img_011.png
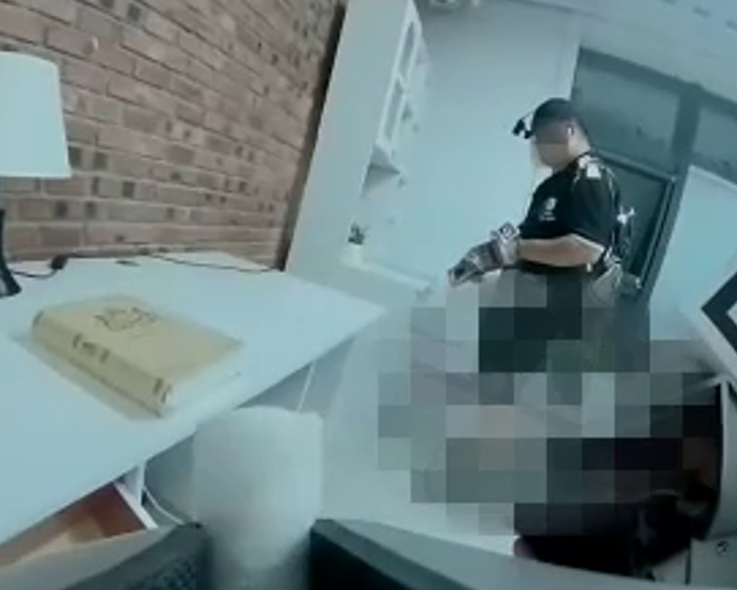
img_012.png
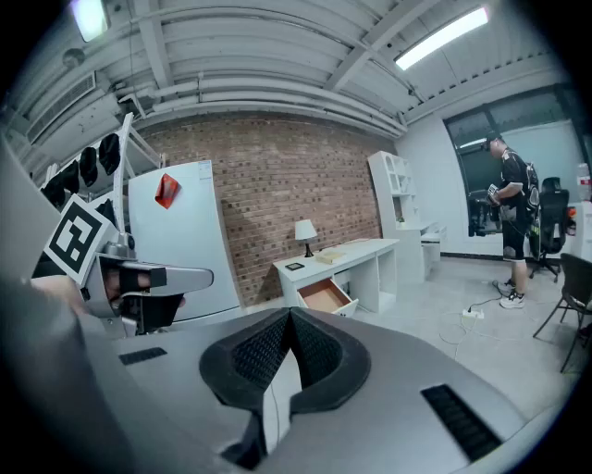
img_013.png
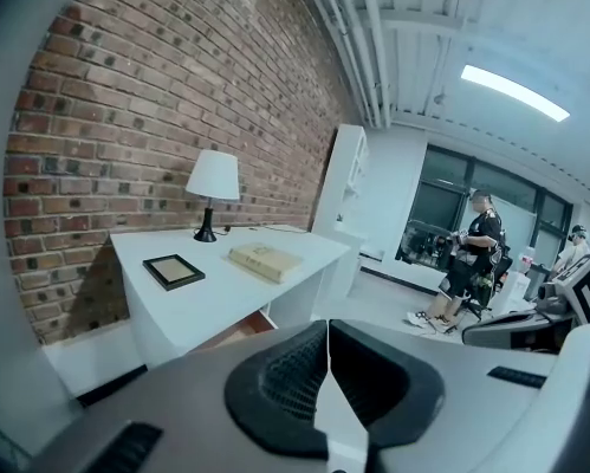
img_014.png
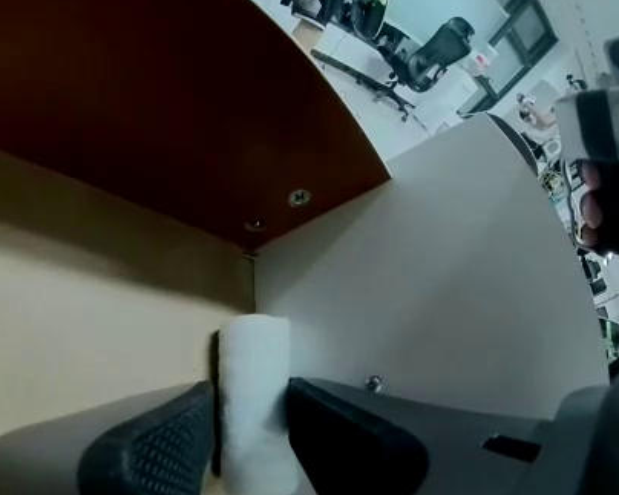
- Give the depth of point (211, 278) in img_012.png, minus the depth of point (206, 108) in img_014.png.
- 0.3 feet
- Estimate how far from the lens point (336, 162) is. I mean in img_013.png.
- 5.9 feet
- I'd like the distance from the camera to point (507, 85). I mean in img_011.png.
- 8.8 feet
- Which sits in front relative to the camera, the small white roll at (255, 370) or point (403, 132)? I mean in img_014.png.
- The small white roll at (255, 370)
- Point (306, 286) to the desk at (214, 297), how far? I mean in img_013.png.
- 2.5 feet
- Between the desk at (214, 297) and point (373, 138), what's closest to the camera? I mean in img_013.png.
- The desk at (214, 297)
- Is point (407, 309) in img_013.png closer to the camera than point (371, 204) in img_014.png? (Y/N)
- N
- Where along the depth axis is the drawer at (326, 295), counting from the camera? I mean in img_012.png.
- 3.4 feet
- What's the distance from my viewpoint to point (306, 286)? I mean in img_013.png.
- 3.6 feet
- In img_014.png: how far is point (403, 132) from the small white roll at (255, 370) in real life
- 8.2 feet
